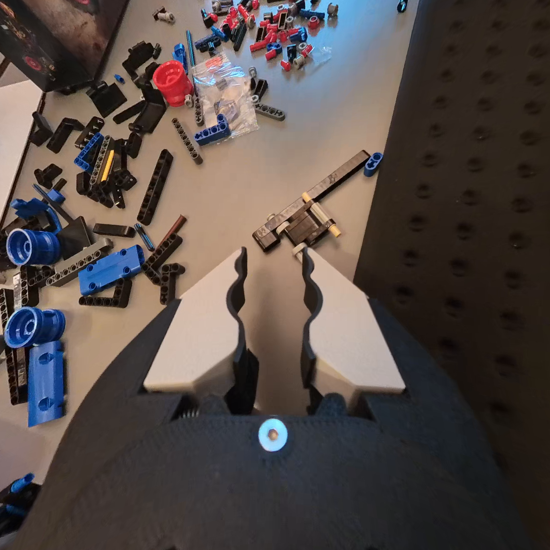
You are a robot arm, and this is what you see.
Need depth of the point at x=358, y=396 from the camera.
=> approx. 0.062 metres
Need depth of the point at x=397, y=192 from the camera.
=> approx. 0.142 metres
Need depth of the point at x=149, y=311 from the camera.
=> approx. 0.178 metres
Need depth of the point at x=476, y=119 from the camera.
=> approx. 0.141 metres
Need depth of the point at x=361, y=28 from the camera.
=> approx. 0.203 metres
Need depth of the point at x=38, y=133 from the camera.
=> approx. 0.248 metres
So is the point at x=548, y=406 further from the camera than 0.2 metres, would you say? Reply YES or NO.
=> NO
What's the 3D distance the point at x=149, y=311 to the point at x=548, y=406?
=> approx. 0.233 metres
